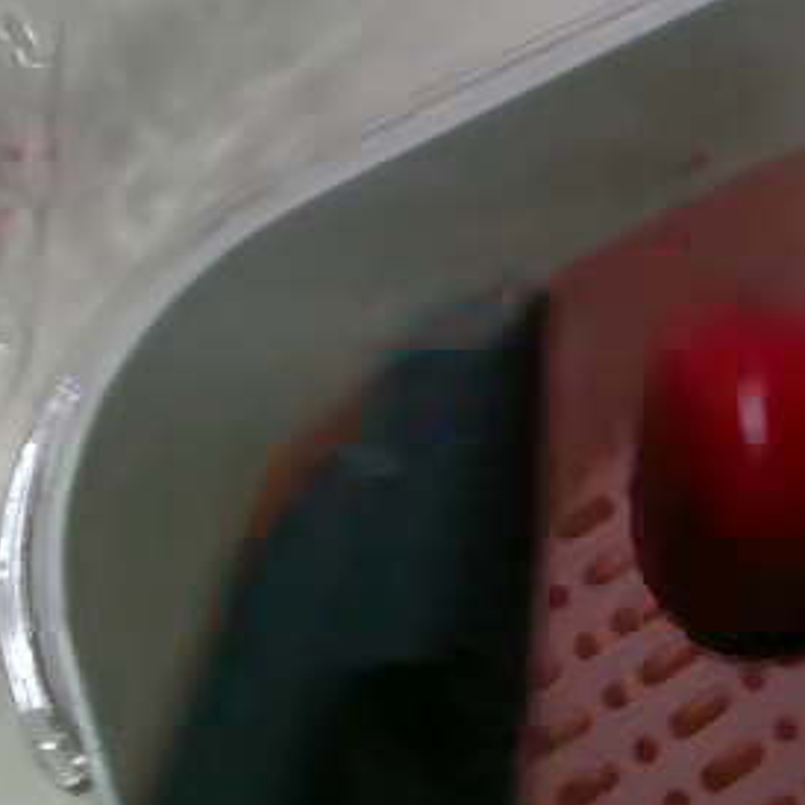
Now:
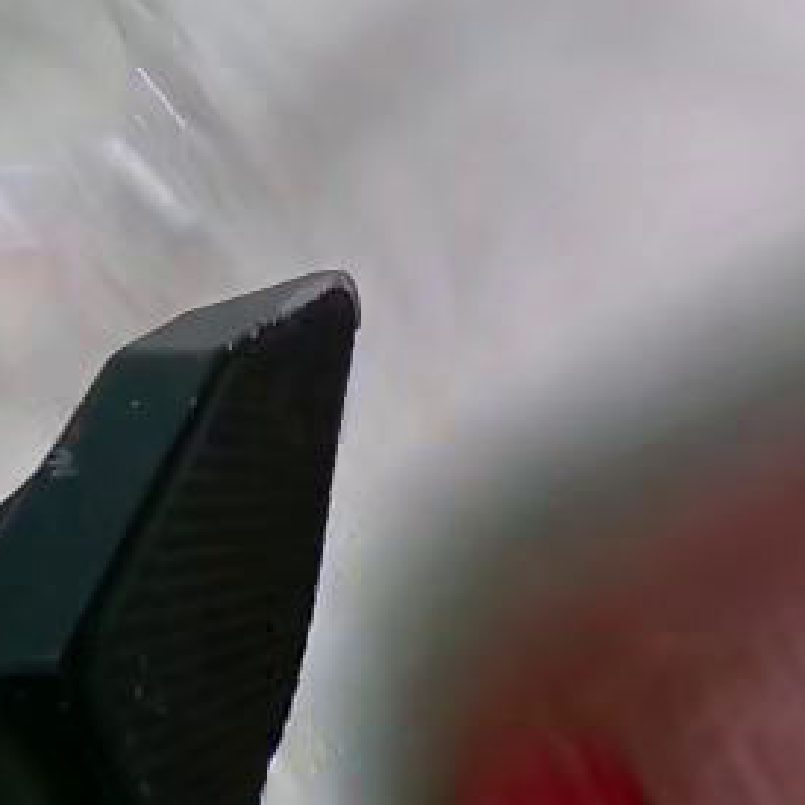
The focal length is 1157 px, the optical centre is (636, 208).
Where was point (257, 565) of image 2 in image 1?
on the gripper
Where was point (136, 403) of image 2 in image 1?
on the gripper
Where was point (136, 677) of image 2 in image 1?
on the gripper
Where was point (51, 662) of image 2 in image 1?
on the gripper
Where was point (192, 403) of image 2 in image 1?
on the gripper
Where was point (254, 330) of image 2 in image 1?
on the gripper
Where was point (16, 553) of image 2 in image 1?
on the gripper
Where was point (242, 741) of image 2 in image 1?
on the gripper
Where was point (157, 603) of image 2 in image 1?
on the gripper
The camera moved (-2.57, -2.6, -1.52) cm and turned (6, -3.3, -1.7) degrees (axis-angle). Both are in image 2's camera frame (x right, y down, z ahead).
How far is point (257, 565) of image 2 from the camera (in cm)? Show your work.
Match in image 1: it moves with the camera, so can't triangulate
Estimated depth ≈ 7.6 cm
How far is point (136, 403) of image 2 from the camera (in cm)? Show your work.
Match in image 1: it moves with the camera, so can't triangulate
Estimated depth ≈ 7.0 cm
